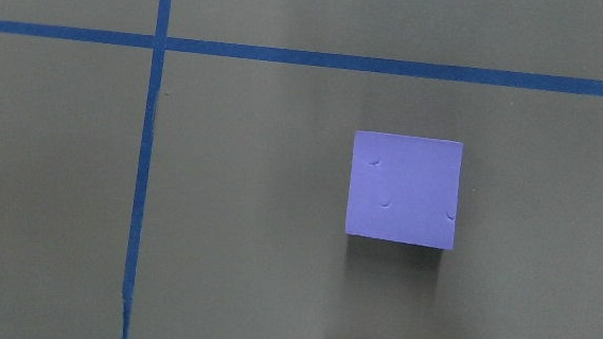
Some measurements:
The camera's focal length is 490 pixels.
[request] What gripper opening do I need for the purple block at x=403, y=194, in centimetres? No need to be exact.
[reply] 6 cm
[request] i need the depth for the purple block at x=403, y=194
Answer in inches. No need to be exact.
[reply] 11 in
